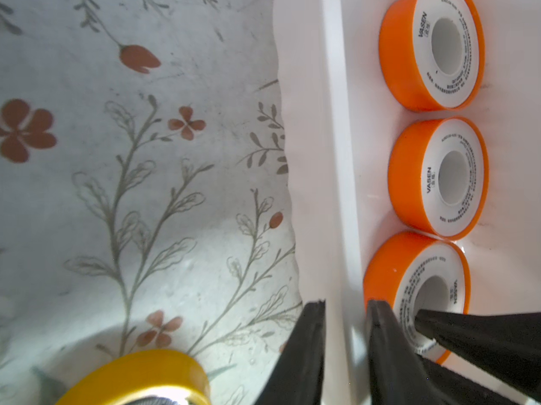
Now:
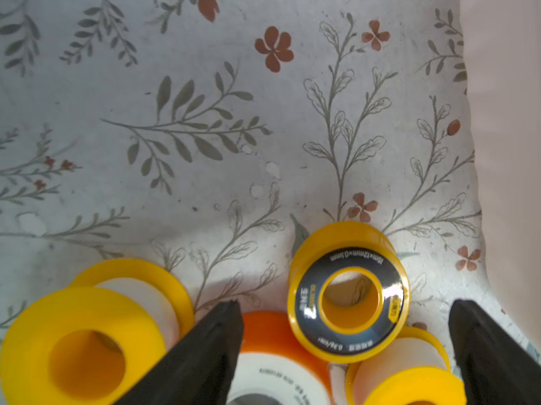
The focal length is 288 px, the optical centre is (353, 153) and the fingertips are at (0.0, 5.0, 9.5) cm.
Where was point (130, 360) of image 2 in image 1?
out of view
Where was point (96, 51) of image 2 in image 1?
out of view
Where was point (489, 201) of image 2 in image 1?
[307, 290]
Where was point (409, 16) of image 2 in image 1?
[230, 106]
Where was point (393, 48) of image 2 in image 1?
[210, 138]
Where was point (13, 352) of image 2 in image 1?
out of view
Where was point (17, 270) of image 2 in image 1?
out of view
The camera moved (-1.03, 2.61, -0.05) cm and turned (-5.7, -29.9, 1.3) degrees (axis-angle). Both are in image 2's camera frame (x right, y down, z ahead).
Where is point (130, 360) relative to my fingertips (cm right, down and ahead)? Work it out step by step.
In image 1: out of view, so can't triangulate
Depth by eye: about 10.8 cm
Right of the camera: about -8.4 cm
Down from the camera: about 7.3 cm
Offset = (right, down, depth) - fingertips = (-8.4, 7.3, 10.8) - (0.0, 5.0, 9.5) = (-8.4, 2.3, 1.3) cm
Between the fingers? no
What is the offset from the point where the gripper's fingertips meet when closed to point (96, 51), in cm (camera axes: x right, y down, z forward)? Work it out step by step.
In image 1: out of view, so can't triangulate
Depth by eye: about 11.4 cm
Right of the camera: about -10.2 cm
Down from the camera: about -3.8 cm
Offset = (right, down, depth) - fingertips = (-10.2, -3.8, 11.4) - (0.0, 5.0, 9.5) = (-10.2, -8.8, 1.9) cm
Between the fingers? no
